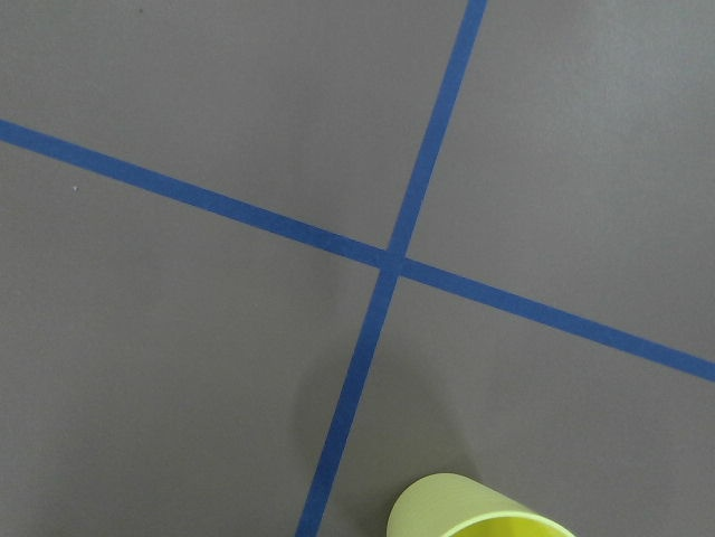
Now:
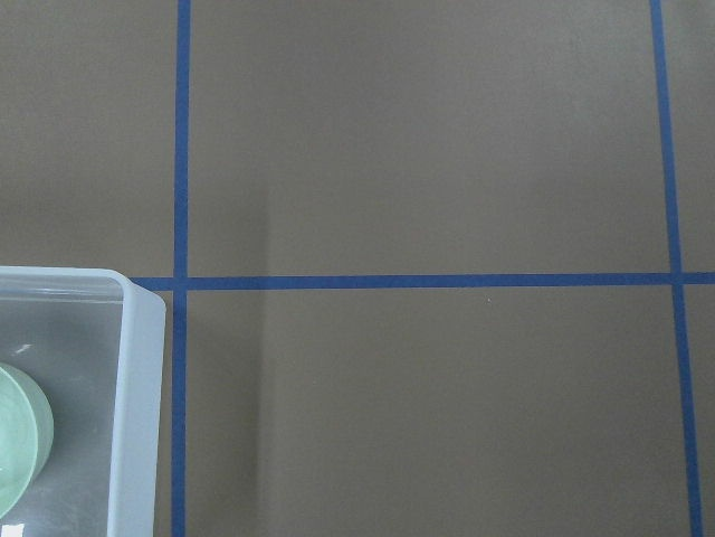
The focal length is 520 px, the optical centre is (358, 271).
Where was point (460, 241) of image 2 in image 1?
[67, 85]
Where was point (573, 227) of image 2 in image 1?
[257, 129]
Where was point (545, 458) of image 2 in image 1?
[62, 462]
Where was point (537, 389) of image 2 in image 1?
[94, 352]
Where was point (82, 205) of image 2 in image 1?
out of view
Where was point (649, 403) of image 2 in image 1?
[270, 436]
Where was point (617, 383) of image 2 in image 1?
[229, 386]
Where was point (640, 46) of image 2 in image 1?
out of view
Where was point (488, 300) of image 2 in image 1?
[73, 188]
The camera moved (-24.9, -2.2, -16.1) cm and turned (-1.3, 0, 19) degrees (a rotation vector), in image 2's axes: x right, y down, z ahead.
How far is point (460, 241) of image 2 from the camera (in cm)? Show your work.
In image 1: (67, 85)
Lens distortion: small
With the camera's turn undone = (67, 85) rotated by (1.3, 0, -19) degrees = (18, 178)
Parallax in x = 18 − 460 = -442 px
Pixels from centre = 18 − 358 = -340 px
Depth = (focal length × move right − pixels from centre × move ahead) / parallax = (520 × (-24.9) − (-340) × (-16.1)) / (-442) = (-12948 − 5474) / (-442) = -18422 / (-442) = 41.7 cm
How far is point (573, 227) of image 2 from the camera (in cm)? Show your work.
In image 1: (257, 129)
Lens distortion: small
With the camera's turn undone = (257, 129) rotated by (1.3, 0, -19) degrees = (214, 157)
Parallax in x = 214 − 573 = -359 px
Pixels from centre = 214 − 358 = -144 px
Depth = (focal length × move right − pixels from centre × move ahead) / parallax = (520 × (-24.9) − (-144) × (-16.1)) / (-359) = (-12948 − 2318.4) / (-359) = -15266.4 / (-359) = 42.5 cm
